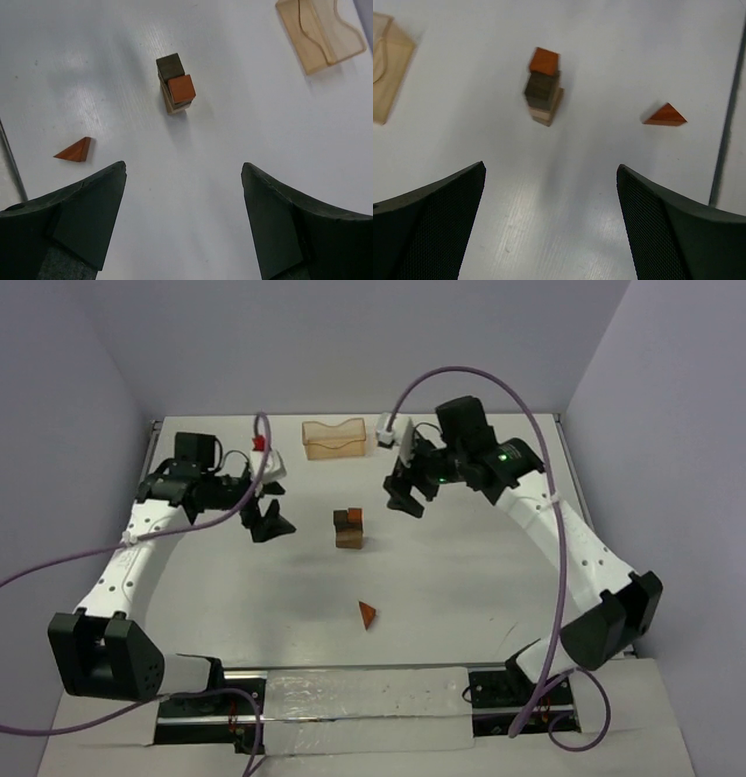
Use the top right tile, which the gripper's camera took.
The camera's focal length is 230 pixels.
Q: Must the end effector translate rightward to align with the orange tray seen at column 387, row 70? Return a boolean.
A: false
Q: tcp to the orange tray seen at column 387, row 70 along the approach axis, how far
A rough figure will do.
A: 24 cm
